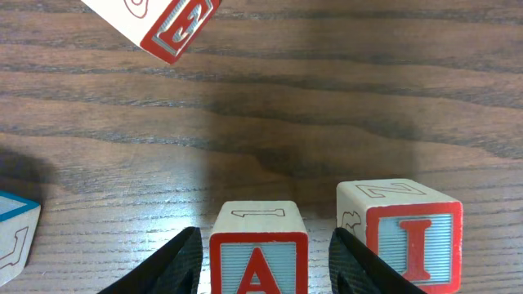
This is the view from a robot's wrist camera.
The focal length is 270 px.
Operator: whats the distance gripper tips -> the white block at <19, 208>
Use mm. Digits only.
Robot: 91
